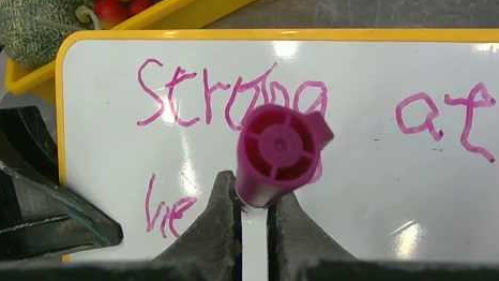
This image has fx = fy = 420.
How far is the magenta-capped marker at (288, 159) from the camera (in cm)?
6.7
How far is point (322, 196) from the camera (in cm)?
20.8
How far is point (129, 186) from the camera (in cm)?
26.1
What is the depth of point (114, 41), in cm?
25.3
